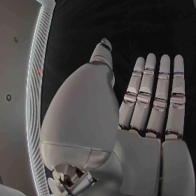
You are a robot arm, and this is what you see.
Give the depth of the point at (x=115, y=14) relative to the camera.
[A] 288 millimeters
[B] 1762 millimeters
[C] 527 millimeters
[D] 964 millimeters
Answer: [C]
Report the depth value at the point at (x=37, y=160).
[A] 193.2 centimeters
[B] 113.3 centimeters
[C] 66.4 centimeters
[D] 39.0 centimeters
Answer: [B]
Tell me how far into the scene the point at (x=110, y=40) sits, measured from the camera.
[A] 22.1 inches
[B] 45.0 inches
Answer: [A]
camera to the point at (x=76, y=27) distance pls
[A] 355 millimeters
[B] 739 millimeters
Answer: [B]
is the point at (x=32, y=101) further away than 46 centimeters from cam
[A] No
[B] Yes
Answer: [B]
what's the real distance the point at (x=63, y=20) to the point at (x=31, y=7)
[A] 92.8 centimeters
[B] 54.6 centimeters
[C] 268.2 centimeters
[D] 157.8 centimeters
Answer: [B]
